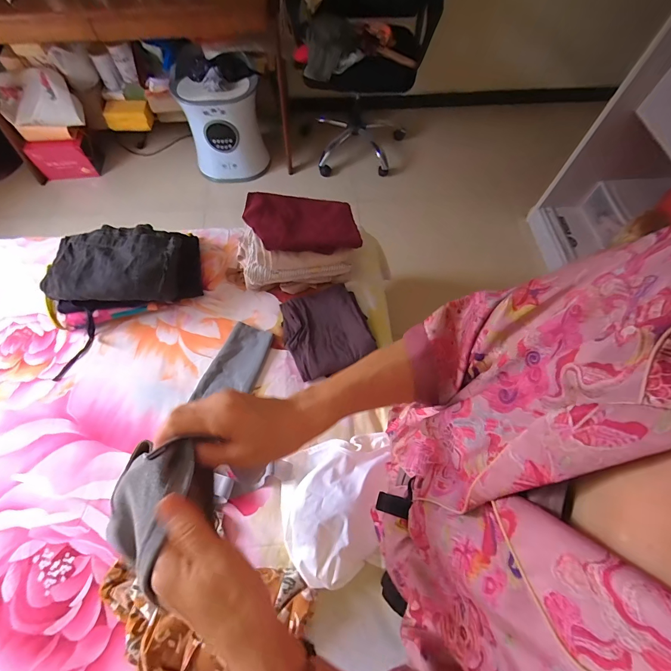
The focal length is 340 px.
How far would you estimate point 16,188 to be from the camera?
184.1 cm

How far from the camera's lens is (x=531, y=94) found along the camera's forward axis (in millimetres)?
2229

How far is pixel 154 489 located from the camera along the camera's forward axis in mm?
246

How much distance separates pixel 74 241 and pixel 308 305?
0.614 meters

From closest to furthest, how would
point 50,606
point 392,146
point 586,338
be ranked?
point 586,338
point 50,606
point 392,146

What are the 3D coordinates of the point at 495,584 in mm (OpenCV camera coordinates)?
(106, 166, 235)

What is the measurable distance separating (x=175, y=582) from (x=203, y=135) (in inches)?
72.88

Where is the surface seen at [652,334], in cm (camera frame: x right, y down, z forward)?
(18.2, -0.1, 20.4)

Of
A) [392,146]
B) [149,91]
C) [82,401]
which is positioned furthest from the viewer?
[392,146]

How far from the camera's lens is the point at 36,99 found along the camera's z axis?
1.525m

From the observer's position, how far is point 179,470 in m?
0.260

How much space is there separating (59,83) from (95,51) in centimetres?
23.5

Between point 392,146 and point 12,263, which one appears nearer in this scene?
point 12,263

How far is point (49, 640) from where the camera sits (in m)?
0.610

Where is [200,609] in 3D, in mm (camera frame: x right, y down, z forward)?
(-85, 171, 214)

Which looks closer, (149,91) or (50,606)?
(50,606)

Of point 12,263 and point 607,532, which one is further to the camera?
point 12,263

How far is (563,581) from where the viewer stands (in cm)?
18.6

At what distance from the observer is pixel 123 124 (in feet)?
5.842

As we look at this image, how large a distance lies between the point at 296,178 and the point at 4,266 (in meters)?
1.386

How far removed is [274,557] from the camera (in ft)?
2.222

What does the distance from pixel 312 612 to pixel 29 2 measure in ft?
7.122

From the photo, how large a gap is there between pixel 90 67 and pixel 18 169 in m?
0.722
